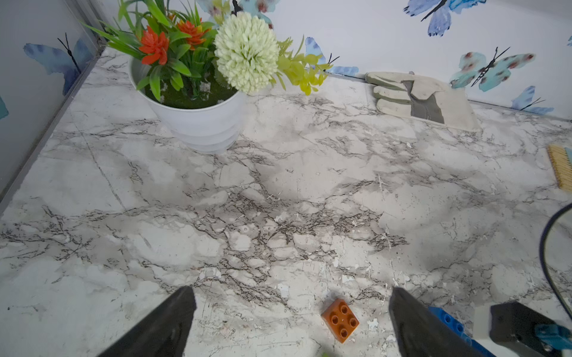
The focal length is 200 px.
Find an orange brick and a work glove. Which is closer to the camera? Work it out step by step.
Orange brick: pixel (340, 320), depth ≈ 24.1 cm
Work glove: pixel (421, 98), depth ≈ 43.6 cm
Compare the depths: 24.1 < 43.6
Answer: orange brick
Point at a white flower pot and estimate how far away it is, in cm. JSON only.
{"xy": [197, 127], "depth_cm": 23.3}
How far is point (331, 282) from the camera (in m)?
0.274
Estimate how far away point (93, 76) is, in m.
0.344
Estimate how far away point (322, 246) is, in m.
0.290
